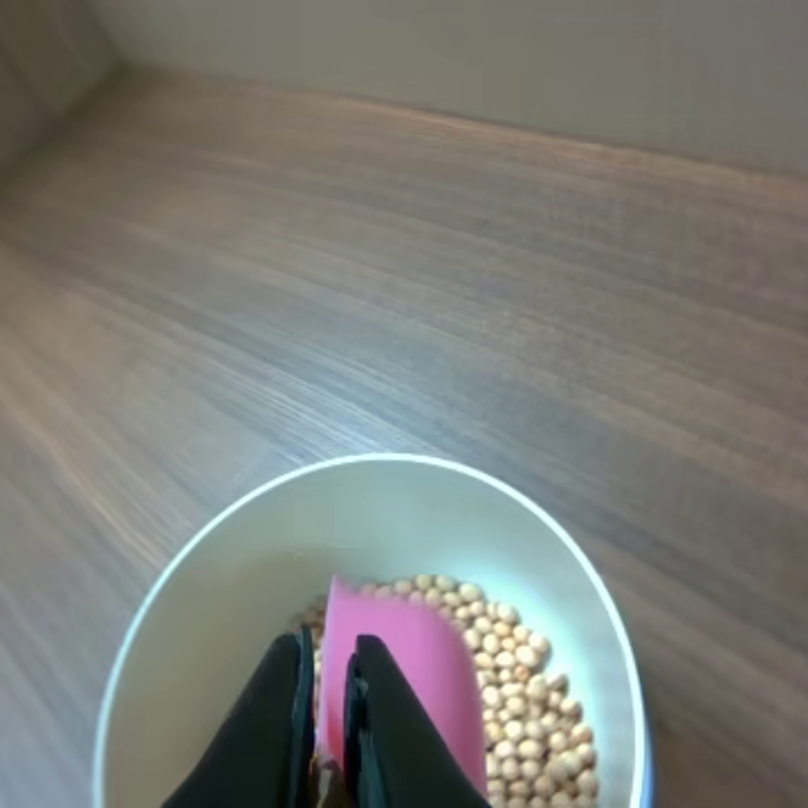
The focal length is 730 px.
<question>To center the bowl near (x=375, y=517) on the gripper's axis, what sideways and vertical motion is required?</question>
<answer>1.6 centimeters right / 8.2 centimeters down</answer>
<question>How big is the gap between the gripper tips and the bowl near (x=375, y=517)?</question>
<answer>18.1 centimeters</answer>
